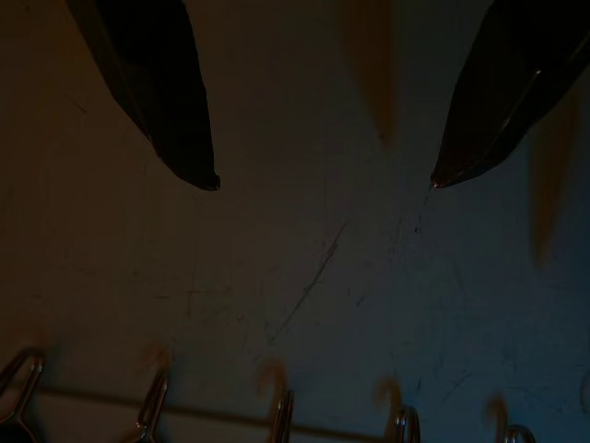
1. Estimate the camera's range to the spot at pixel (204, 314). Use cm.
14.0 cm.
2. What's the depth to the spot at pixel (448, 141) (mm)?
The spot at pixel (448, 141) sits about 100 mm away.
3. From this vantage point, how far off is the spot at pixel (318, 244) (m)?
It's roughly 0.135 m from the lens.
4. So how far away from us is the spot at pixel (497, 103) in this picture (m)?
Somewhere near 0.077 m.
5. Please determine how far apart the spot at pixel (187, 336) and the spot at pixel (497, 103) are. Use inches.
Straight line: 5.0 in.
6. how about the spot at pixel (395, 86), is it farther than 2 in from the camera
yes
